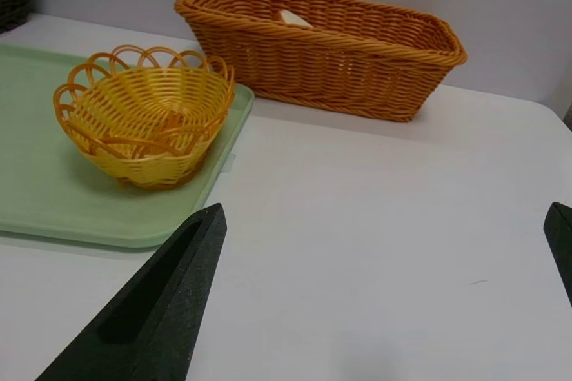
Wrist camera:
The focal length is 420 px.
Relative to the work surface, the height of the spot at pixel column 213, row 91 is 3.4 centimeters.
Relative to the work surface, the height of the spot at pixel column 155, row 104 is 1.8 centimeters.
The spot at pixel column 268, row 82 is 2.2 centimeters above the work surface.
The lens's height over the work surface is 18.8 centimeters.
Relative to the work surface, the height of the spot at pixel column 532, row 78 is 3.0 centimeters.
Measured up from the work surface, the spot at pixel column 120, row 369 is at 12.4 centimeters.
